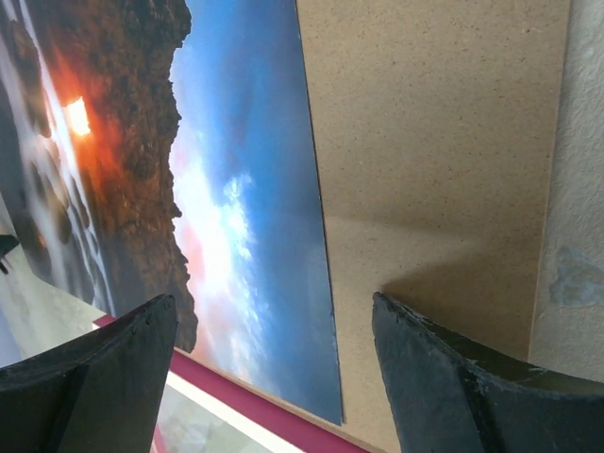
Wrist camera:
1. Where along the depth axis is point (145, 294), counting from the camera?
26.6 centimetres
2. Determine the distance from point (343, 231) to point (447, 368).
7.2 centimetres
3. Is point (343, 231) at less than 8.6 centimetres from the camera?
no
